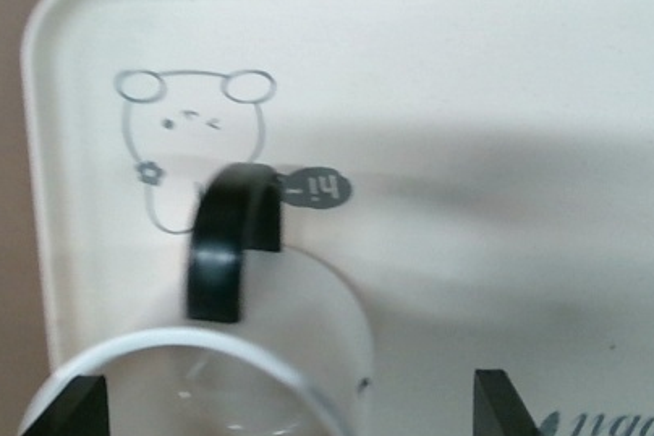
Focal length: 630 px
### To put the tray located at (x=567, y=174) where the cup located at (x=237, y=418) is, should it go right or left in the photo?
Left

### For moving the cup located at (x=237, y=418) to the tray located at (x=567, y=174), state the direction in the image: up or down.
Up

